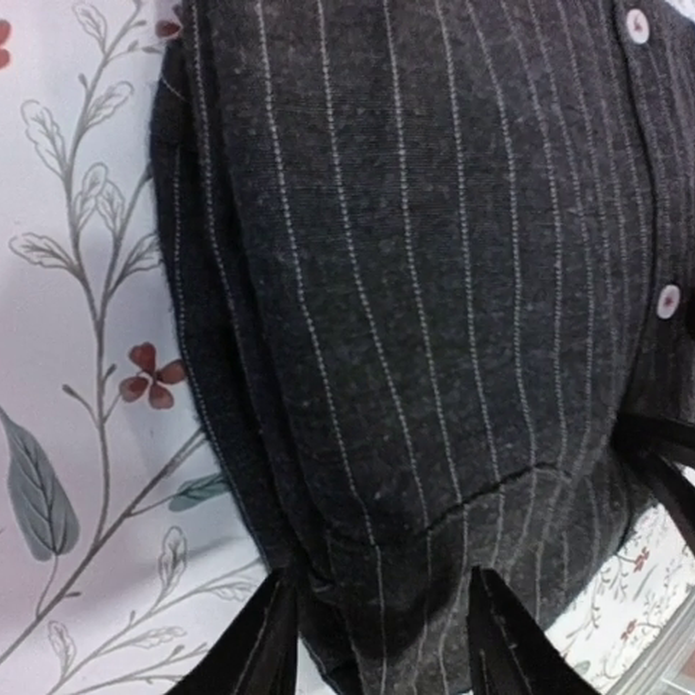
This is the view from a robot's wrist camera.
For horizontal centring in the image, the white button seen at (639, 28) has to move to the left.
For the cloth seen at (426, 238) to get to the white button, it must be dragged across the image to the right.
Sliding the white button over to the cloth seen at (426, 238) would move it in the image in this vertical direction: down.
